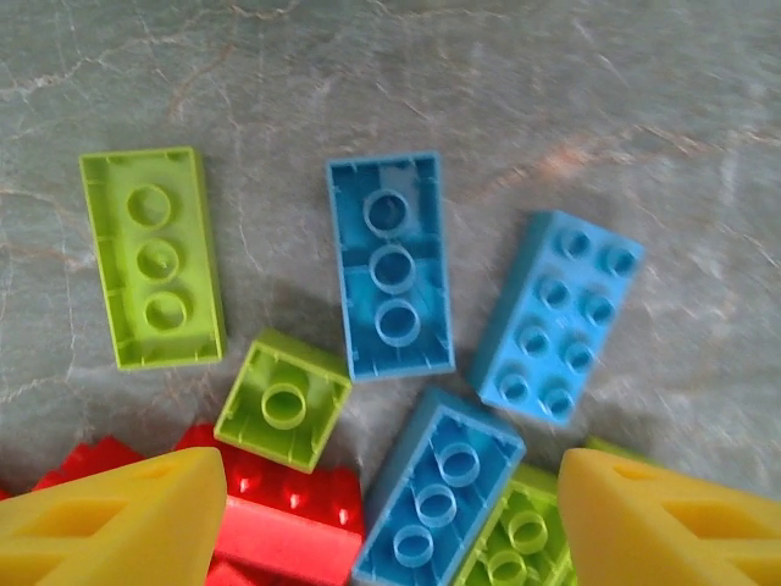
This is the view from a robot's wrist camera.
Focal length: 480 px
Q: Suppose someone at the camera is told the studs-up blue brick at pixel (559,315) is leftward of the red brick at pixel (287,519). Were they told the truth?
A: No
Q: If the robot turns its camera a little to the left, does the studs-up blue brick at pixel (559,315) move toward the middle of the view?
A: No
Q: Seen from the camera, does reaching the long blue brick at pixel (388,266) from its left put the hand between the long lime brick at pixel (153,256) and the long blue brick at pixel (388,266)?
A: Yes
